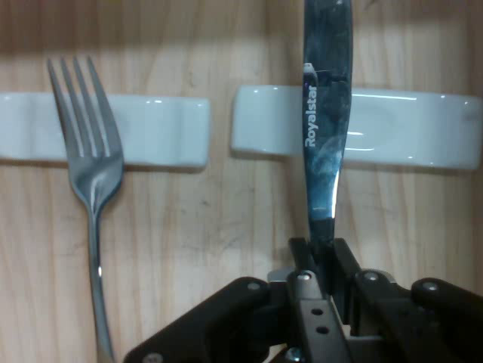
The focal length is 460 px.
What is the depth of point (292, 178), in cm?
23.0
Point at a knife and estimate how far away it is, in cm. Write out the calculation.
Position in the image: (327, 32)
Opposite edges: (304, 145), (344, 146)
Size in pixels = sqrt((344 - 304)**2 + (146 - 145)**2) = 40 px
True size ~ 1.6 cm
Distance from the camera = focal length * true size / size in pixels = 460 * 1.6 / 40 = 18.4 cm
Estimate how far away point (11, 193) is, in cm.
24.5
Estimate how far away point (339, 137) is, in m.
0.177
